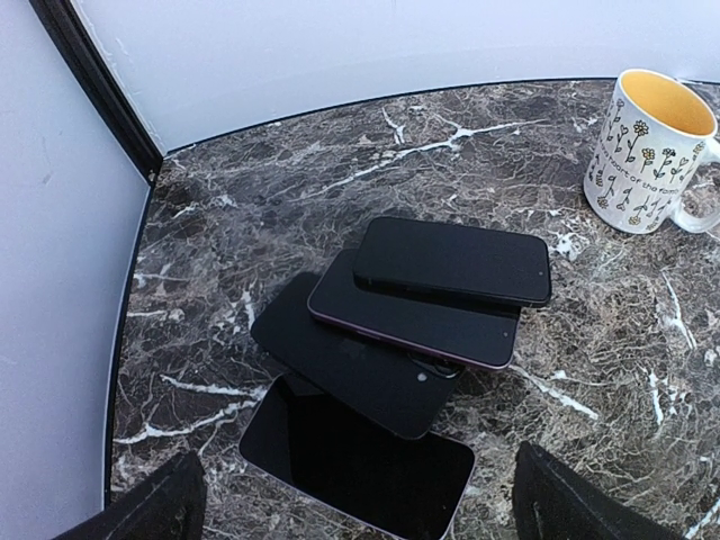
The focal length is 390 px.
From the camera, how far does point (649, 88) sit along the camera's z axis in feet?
0.741

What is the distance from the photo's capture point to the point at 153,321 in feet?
1.027

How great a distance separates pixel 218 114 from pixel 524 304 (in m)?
0.416

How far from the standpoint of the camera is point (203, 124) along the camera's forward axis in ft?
1.499

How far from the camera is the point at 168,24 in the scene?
0.334 m

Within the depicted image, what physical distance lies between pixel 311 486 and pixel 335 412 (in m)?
0.052

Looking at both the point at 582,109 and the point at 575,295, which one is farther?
the point at 582,109

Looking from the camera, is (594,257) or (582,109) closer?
(594,257)

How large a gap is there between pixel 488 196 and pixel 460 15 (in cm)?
23.0

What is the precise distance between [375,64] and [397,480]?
0.424 meters

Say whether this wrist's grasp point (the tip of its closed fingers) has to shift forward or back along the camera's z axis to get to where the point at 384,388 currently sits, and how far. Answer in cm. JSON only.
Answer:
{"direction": "forward", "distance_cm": 14.8}

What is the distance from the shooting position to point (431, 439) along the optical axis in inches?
8.71

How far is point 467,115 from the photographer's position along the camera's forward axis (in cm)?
38.9

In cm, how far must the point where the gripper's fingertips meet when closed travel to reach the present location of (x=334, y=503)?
14.5

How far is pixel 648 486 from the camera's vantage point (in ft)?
0.581

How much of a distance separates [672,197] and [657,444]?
0.187m

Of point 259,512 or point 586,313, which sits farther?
point 586,313

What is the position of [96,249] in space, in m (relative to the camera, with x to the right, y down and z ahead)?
(-0.274, -0.024, 0.354)

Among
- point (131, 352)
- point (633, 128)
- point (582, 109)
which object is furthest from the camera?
point (582, 109)

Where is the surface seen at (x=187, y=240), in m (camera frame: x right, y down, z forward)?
(-0.161, -0.031, 0.357)

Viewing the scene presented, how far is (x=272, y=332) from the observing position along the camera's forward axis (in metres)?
0.274

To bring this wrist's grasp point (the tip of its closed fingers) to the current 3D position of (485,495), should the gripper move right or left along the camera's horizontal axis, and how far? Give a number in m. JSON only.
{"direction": "right", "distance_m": 0.082}

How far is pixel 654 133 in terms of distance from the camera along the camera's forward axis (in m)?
0.195

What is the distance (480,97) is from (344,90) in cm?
16.5

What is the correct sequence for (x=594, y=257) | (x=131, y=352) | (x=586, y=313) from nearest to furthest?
(x=586, y=313) → (x=594, y=257) → (x=131, y=352)

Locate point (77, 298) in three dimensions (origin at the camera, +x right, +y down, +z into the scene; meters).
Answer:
(-0.266, 0.027, 0.311)

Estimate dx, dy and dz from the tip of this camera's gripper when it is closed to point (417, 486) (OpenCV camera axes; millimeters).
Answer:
(38, 76, 114)
